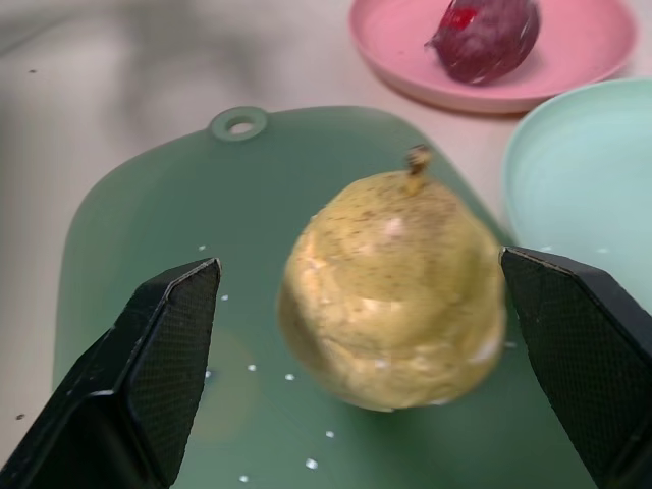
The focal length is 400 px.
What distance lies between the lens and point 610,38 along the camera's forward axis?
0.27m

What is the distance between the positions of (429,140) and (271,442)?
0.608 ft

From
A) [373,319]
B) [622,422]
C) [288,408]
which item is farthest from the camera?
[288,408]

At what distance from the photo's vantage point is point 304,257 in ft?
0.38

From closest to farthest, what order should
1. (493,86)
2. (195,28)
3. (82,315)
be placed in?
(82,315) → (493,86) → (195,28)

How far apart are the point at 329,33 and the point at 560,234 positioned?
0.24 metres

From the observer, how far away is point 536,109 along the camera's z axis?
0.750 feet

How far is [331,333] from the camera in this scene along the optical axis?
0.11 m

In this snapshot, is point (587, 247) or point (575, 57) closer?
point (587, 247)

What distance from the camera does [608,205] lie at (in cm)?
20.3

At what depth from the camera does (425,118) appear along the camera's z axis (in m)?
0.25

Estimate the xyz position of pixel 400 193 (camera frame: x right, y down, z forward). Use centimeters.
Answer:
(2.0, -1.3, 10.3)

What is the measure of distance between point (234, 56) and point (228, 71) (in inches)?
0.85

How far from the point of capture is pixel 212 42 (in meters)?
0.33

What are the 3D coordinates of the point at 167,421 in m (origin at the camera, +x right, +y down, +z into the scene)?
(-0.026, 0.029, 0.066)

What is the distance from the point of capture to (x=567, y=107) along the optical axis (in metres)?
0.24

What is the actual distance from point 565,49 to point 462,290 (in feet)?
0.86

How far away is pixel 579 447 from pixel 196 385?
72 millimetres

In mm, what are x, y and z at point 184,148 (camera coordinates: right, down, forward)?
(-84, -59, 246)

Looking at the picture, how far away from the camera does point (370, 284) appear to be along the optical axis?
102mm

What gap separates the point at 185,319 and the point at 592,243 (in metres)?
0.19

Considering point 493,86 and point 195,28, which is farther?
point 195,28

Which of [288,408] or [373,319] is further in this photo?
[288,408]
